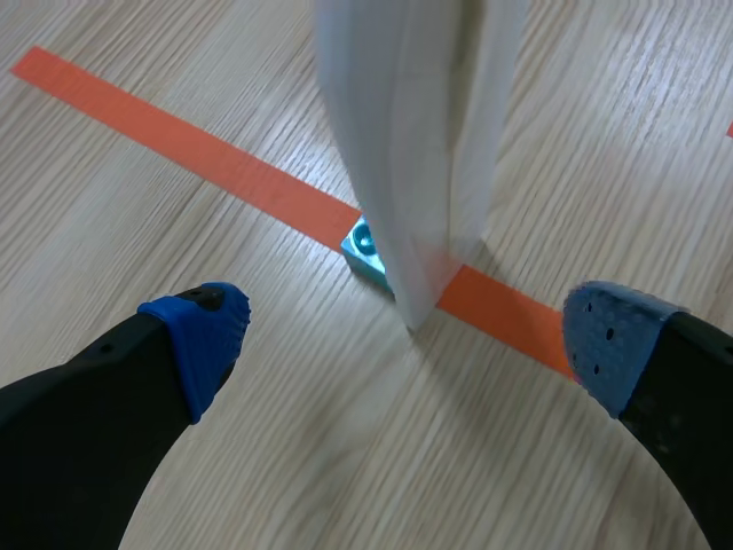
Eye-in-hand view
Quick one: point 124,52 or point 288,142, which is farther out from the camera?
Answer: point 124,52
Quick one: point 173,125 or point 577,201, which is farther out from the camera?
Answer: point 173,125
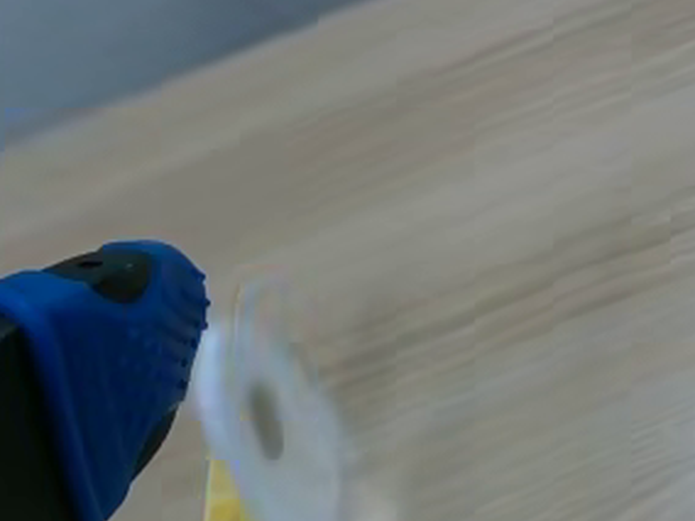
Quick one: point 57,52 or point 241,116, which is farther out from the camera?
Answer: point 57,52
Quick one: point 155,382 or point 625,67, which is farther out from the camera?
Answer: point 625,67
